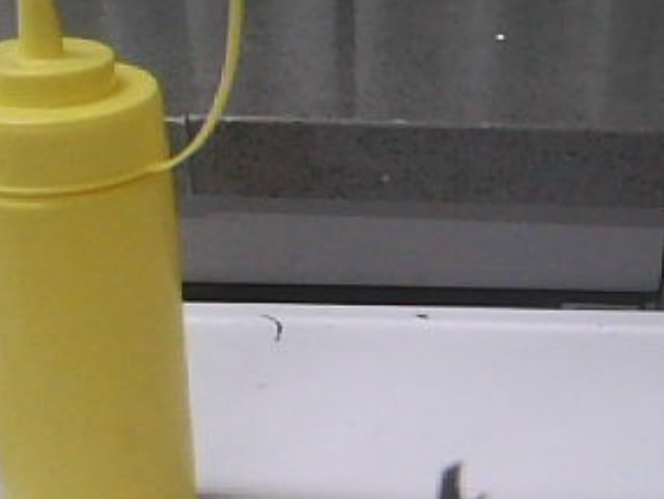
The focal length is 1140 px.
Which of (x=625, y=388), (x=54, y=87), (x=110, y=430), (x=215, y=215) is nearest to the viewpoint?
(x=54, y=87)

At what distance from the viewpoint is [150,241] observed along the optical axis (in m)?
0.329

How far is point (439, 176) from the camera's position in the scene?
52.8cm

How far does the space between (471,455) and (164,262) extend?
169 mm

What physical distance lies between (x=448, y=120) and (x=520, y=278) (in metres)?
0.092

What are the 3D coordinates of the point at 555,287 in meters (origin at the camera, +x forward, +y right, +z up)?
(0.562, 0.111, -0.019)

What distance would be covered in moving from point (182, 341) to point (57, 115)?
0.085 m

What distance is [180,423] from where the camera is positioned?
14.33 inches

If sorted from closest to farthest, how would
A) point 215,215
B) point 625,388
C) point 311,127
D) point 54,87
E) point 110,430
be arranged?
point 54,87, point 110,430, point 625,388, point 311,127, point 215,215

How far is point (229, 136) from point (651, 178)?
193mm

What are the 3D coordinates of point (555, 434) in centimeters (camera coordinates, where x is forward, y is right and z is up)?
(45.8, 9.1, -7.5)

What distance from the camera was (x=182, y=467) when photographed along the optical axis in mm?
371

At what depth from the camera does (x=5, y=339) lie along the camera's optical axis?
1.080ft

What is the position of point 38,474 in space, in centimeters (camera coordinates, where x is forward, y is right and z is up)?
(34.7, -8.7, -6.7)

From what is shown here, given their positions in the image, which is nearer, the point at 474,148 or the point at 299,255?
the point at 474,148

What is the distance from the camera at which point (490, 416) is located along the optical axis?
18.55 inches

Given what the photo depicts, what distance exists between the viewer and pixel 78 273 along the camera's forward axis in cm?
32.1

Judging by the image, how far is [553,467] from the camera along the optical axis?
438mm

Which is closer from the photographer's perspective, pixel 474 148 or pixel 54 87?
pixel 54 87

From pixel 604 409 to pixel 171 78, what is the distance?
27.1cm

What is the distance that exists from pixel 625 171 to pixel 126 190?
275mm

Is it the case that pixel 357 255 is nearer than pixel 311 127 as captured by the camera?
No

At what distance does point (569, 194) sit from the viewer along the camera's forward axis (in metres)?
0.526
